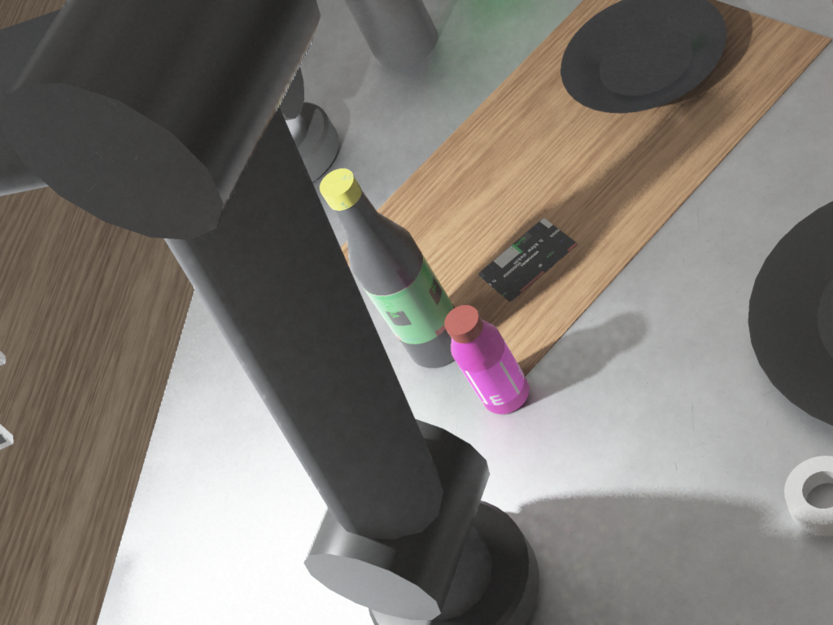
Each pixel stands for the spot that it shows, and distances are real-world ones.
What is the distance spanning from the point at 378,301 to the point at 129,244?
5.181ft

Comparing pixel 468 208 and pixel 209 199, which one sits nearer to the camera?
pixel 209 199

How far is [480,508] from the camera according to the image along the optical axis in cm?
110.1

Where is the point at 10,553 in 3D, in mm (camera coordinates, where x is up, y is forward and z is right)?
(-411, 2295, -691)

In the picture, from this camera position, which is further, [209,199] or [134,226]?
[134,226]

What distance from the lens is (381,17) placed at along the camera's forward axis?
1.467 metres

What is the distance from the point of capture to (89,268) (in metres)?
2.663

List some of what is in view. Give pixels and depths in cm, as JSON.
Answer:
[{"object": "plate", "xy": [643, 54], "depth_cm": 138.3}]

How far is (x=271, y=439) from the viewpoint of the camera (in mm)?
1276

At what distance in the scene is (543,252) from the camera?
1280 millimetres

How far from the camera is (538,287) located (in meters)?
1.259

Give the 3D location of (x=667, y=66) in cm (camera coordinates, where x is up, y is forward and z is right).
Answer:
(24.8, 136.0, 25.3)

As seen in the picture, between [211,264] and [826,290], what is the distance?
2.101 feet

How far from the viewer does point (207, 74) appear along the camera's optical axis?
57.1 cm

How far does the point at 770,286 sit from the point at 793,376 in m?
0.094

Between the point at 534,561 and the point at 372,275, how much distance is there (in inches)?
10.82

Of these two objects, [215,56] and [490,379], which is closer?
[215,56]

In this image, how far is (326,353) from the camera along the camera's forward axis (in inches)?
29.88
